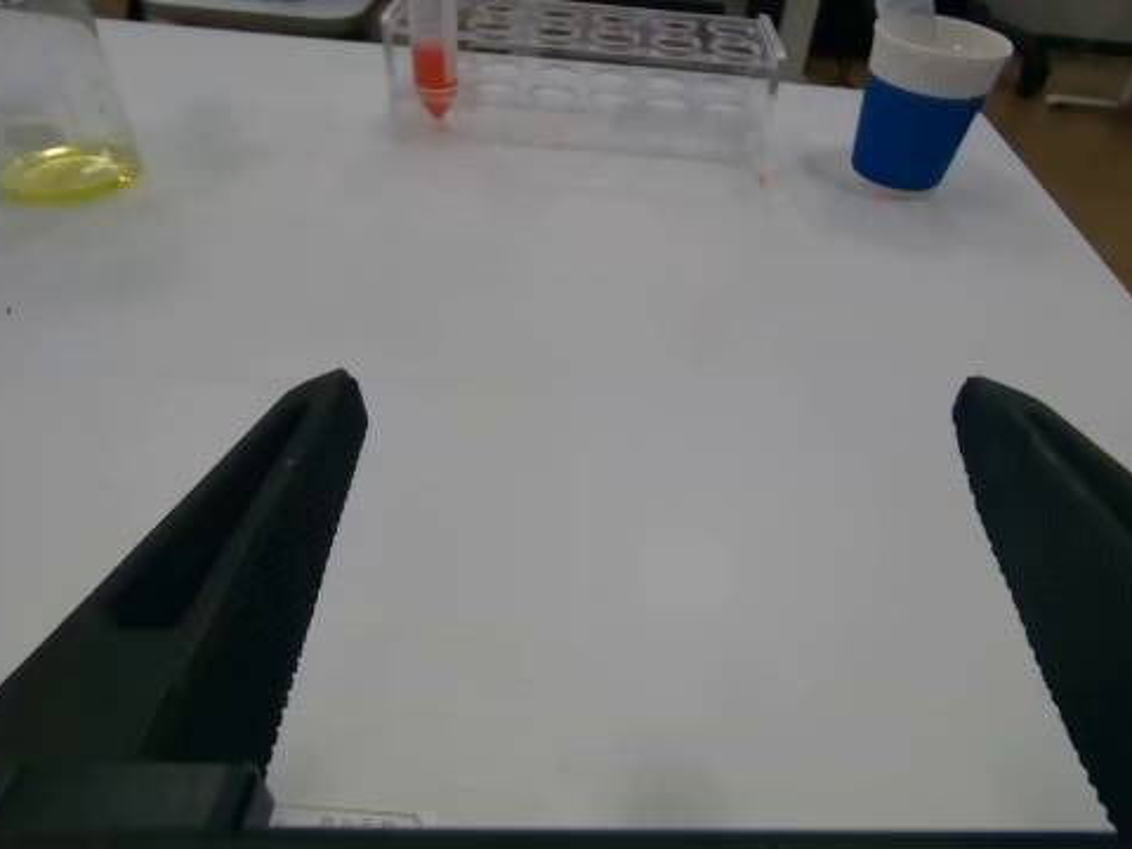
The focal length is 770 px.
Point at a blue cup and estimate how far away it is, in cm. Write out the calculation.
Pixel: (935, 69)
Opposite edges: (866, 93), (975, 113)
Size in the image = √((975 − 866)² + (113 − 93)²) = 111 px
Real size ≈ 6.3 cm
Depth = focal length × real size / size in the image = 770 × 6.3 / 111 = 43.7 cm
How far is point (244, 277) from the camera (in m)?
0.374
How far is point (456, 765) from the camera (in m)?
0.218
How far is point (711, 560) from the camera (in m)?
0.277
